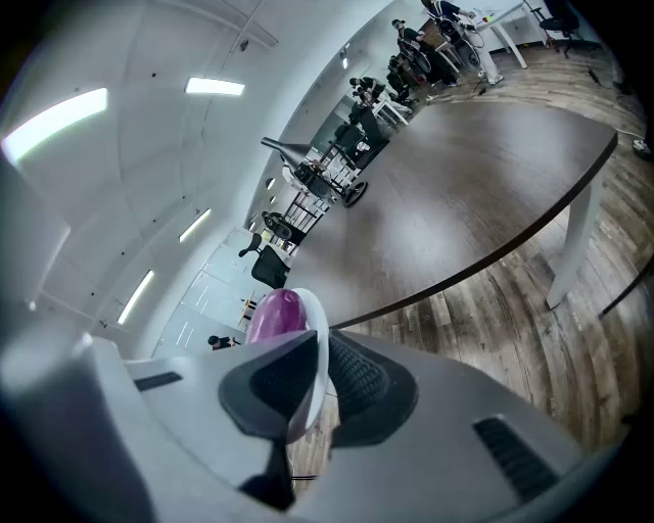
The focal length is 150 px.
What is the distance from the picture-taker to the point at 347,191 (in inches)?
29.93

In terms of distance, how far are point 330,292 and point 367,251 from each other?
0.519ft

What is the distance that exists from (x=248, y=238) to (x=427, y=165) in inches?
216.07

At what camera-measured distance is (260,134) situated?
118.33 inches

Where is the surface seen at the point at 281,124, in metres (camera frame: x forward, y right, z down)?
(2.867, -1.040, -3.140)

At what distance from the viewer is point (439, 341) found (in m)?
0.690

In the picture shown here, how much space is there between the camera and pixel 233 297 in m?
4.111

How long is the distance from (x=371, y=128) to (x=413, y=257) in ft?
8.023

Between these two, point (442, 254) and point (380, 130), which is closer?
point (442, 254)

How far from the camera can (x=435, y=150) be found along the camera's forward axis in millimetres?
325

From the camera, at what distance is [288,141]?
3.815 m

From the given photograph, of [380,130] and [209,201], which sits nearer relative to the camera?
[380,130]

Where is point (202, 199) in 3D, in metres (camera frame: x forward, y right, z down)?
(3.811, -3.744, -1.793)

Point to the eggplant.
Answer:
(273, 312)

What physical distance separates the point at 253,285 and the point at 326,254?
14.847 feet

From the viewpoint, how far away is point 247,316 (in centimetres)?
390.2

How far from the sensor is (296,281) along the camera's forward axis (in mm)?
795

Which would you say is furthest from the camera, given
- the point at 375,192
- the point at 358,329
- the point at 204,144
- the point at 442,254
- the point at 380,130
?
the point at 204,144
